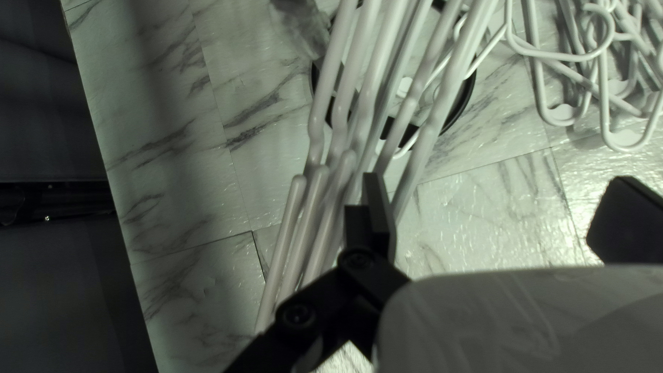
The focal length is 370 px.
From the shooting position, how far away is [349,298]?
103 mm

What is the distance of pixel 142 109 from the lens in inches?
17.14

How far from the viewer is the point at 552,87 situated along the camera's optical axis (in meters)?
0.347

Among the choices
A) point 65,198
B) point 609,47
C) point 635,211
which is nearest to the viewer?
point 635,211

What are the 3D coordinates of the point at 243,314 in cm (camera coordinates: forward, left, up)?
(41.6, 9.7, -12.9)

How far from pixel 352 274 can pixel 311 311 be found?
0.015 metres

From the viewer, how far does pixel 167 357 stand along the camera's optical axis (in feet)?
1.425

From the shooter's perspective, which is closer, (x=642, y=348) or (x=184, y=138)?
(x=642, y=348)

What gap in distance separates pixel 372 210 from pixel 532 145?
29.2 cm

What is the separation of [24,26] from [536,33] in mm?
646

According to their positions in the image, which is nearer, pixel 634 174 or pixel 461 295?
pixel 461 295

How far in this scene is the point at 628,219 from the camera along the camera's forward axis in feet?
0.435

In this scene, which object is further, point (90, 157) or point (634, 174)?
point (90, 157)

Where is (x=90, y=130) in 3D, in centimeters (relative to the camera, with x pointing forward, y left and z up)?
(58.3, 37.1, 10.2)

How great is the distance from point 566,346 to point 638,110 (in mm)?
353

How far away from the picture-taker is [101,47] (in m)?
0.443

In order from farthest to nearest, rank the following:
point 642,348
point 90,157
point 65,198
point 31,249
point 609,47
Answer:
point 90,157 → point 65,198 → point 31,249 → point 609,47 → point 642,348

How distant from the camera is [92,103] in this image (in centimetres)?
44.9

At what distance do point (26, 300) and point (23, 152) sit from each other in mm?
181

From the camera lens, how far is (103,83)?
1.459 ft

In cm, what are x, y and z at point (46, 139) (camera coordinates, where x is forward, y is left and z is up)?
(50.5, 38.1, 7.6)

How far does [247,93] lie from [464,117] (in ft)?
0.744

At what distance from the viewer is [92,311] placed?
50.5cm
